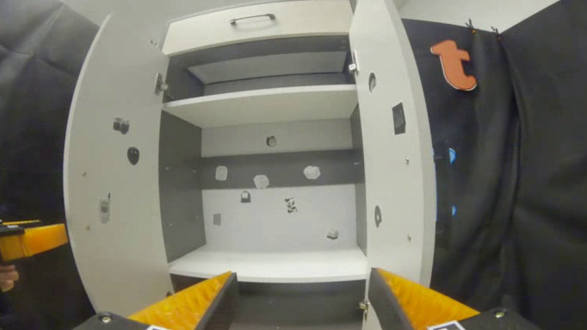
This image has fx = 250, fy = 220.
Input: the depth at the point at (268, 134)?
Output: About 681 mm.
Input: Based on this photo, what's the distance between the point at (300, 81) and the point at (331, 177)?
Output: About 325 mm.
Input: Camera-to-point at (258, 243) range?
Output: About 665 mm.
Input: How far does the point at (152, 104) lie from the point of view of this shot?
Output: About 445 mm.
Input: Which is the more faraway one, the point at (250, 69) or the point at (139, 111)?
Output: The point at (250, 69).
